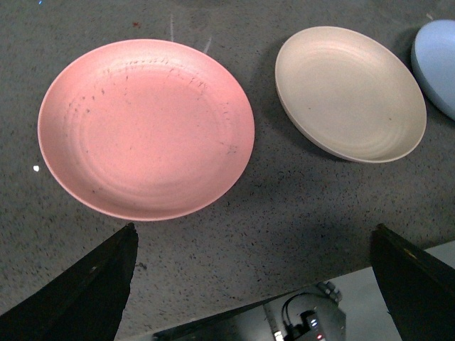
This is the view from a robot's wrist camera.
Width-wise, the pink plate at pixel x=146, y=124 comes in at 219 mm.
